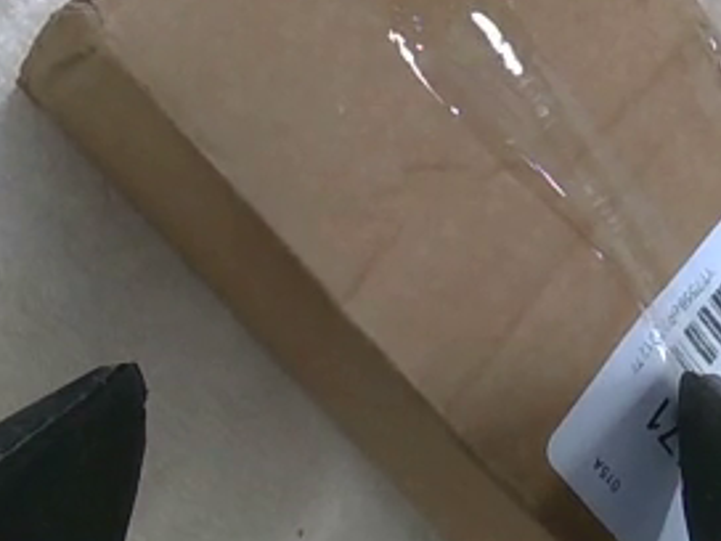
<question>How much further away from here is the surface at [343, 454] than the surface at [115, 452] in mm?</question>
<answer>~64 millimeters</answer>
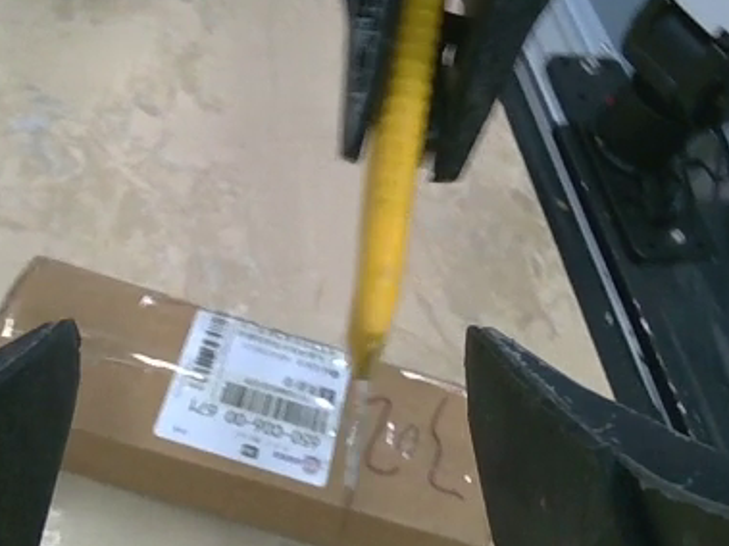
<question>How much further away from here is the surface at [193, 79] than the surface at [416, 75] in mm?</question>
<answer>~376 millimeters</answer>
